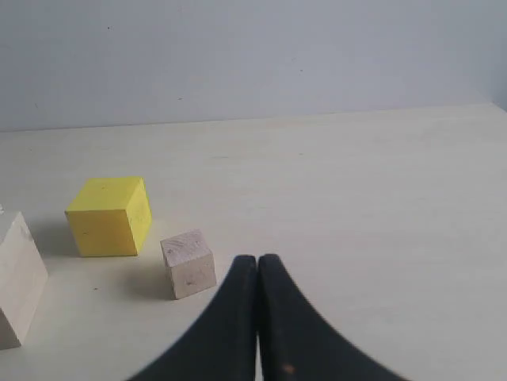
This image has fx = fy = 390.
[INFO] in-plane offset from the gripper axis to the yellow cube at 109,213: 0.135 m to the left, then 0.093 m down
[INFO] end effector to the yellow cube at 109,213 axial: 0.241 m
